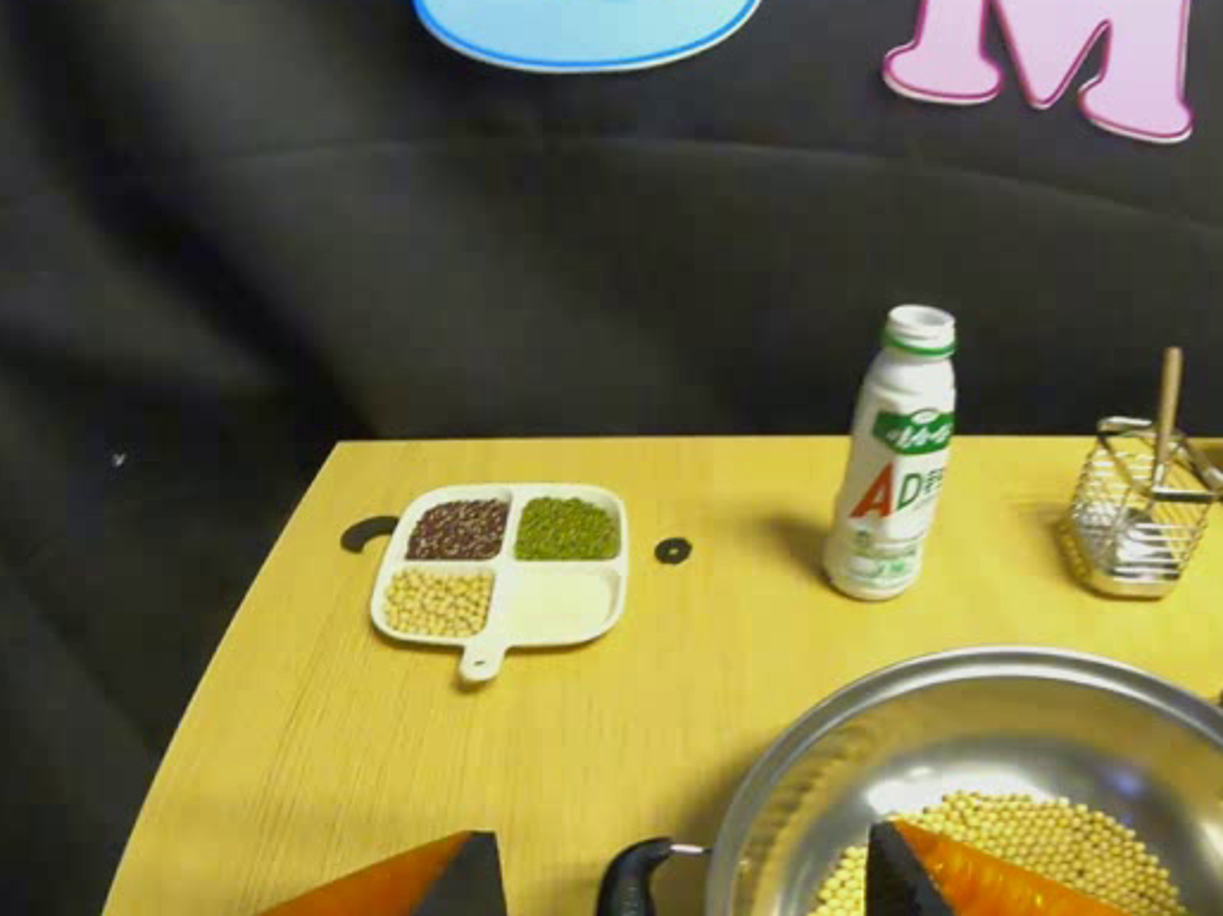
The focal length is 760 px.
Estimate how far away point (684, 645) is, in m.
0.446
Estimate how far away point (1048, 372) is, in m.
0.744
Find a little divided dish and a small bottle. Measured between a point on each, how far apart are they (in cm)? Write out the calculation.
Little divided dish: at (512, 555), depth: about 49.2 cm
Small bottle: at (902, 405), depth: about 40.3 cm
Gap across the image: about 25.3 cm
Depth gap = 49.2 - 40.3 = 8.9 cm
Distance = sqrt(gap across the image^2 + depth gap^2) = sqrt(25.3^2 + 8.9^2) = 26.8 cm
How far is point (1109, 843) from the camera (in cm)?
30.2
